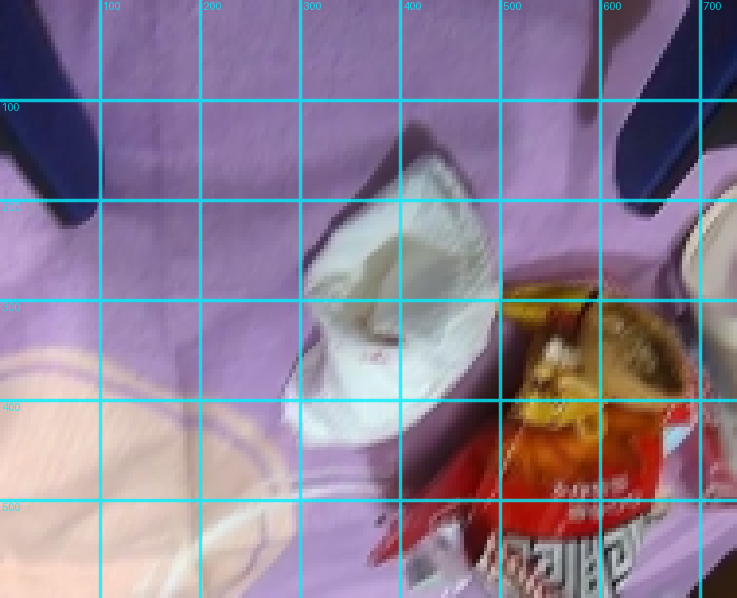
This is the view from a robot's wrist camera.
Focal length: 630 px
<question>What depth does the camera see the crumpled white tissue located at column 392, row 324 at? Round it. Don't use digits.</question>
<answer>Twelve centimetres</answer>
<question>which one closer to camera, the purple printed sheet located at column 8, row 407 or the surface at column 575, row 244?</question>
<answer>The purple printed sheet located at column 8, row 407</answer>
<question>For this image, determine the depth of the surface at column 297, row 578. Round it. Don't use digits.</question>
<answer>Twenty-one centimetres</answer>
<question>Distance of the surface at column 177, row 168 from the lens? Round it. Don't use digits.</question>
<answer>Eleven centimetres</answer>
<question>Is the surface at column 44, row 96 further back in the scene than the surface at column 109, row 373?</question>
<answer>No</answer>
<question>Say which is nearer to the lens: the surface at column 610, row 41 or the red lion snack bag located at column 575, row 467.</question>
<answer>The surface at column 610, row 41</answer>
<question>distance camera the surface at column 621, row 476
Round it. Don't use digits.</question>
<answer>Fifteen centimetres</answer>
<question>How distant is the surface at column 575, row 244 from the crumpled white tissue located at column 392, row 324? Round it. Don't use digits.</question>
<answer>Six centimetres</answer>
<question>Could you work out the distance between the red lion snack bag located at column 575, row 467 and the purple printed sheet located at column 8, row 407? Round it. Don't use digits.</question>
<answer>Thirteen centimetres</answer>
